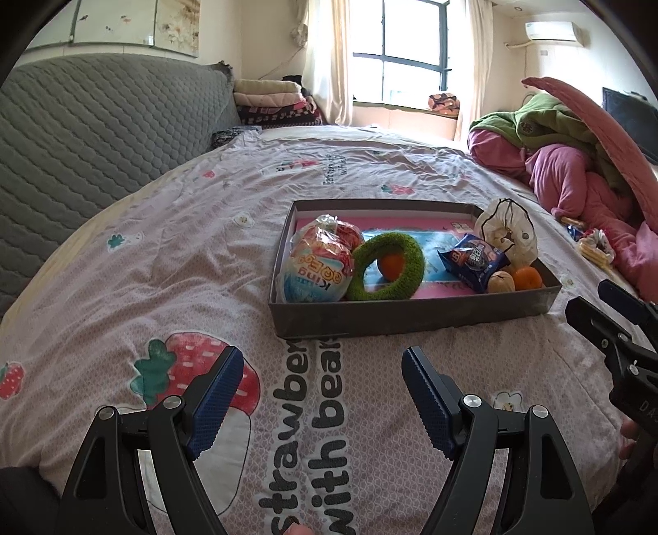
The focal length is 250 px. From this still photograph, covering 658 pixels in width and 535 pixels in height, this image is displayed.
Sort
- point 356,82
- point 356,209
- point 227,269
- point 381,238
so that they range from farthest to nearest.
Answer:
1. point 356,82
2. point 356,209
3. point 227,269
4. point 381,238

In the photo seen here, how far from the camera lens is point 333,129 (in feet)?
4.520

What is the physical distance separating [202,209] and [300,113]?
5.453 feet

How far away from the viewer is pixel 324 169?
564 millimetres

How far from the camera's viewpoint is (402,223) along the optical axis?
358 mm

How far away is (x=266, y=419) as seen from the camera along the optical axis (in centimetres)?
14.4

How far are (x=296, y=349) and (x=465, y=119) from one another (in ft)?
10.548

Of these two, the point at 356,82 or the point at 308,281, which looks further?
the point at 356,82

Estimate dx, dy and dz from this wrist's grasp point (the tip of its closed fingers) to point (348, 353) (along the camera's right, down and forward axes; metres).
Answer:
(0.018, 0.019, 0.056)

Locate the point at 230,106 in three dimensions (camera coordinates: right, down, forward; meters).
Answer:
(-0.637, -1.192, 1.333)

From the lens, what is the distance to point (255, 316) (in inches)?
8.60

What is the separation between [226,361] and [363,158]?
0.713 metres

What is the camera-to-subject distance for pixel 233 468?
114mm

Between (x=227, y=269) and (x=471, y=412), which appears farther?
(x=227, y=269)

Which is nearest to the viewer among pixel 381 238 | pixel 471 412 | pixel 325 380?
pixel 471 412

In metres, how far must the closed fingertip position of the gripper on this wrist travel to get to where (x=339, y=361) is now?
0.057

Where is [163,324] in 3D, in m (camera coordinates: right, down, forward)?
(-0.148, 0.038, 0.198)

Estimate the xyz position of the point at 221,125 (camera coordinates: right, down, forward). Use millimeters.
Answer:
(-621, -943, 1229)

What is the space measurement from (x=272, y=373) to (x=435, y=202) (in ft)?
1.145

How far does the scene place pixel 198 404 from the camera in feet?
0.227

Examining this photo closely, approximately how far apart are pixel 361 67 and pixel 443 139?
147.1 centimetres

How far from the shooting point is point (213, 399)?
7.8cm

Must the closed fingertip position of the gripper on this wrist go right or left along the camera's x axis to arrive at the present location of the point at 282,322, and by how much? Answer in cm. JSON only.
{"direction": "left", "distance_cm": 3.2}

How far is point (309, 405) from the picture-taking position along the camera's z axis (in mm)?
153

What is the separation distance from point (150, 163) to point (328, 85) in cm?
216.3

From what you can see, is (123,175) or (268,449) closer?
(268,449)

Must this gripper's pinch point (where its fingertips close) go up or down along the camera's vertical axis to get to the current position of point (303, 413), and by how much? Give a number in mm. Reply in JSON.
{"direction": "down", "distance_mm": 50}
